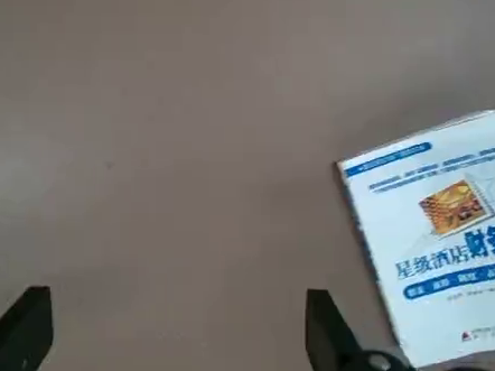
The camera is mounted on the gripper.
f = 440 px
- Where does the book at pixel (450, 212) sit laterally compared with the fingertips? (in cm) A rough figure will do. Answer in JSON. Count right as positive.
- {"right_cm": 25}
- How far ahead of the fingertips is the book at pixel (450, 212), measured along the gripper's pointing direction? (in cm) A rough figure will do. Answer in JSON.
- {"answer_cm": 29}
